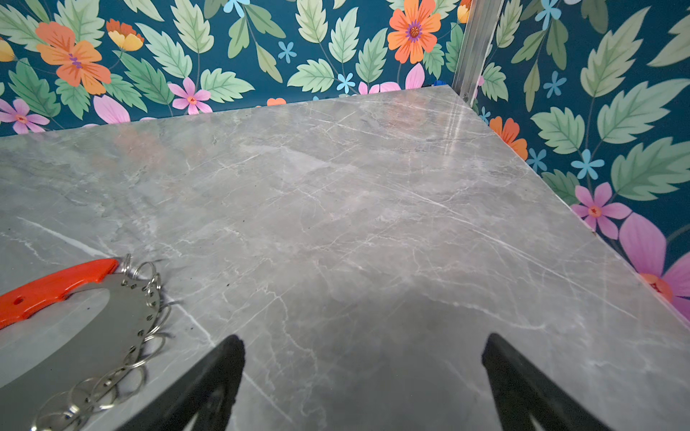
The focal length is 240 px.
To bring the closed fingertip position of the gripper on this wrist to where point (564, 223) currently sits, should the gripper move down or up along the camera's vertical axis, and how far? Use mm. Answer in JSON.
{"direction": "up", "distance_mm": 36}

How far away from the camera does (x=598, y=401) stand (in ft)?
0.47

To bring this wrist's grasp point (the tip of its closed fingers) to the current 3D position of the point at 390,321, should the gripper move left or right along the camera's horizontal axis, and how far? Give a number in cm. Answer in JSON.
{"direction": "right", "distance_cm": 2.2}

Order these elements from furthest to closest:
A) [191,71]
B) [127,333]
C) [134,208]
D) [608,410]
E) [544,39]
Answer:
[191,71]
[544,39]
[134,208]
[127,333]
[608,410]

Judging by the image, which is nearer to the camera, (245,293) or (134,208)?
(245,293)

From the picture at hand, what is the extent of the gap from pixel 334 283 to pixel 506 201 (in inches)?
7.36

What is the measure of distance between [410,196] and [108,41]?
0.45 m

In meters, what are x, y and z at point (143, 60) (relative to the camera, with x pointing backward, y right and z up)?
(-0.350, -0.316, 0.200)

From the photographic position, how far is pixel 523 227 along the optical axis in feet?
0.73

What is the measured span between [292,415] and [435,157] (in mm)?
264

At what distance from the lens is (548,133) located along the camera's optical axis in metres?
0.32

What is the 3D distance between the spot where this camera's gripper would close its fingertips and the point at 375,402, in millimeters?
76

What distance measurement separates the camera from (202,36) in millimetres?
345

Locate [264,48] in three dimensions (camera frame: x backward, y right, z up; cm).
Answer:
(-36.8, -14.8, 22.8)

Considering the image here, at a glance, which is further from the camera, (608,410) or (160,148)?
(160,148)

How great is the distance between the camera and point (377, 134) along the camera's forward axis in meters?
0.33

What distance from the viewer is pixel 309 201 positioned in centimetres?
25.1

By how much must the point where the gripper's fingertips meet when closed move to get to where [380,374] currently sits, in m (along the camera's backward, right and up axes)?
(-0.058, 0.013, -0.048)

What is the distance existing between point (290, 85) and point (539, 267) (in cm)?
41.5

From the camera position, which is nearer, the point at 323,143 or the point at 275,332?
the point at 275,332

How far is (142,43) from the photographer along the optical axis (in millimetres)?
338

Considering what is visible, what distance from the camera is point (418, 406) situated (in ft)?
0.47

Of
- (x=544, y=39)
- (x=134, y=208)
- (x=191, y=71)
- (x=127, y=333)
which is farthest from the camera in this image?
(x=191, y=71)

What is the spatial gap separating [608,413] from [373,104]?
37.7 cm

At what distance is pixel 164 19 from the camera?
0.33 meters

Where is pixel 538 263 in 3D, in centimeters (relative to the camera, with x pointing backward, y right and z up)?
(-20.0, 14.6, -4.3)

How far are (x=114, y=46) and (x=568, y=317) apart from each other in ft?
1.93
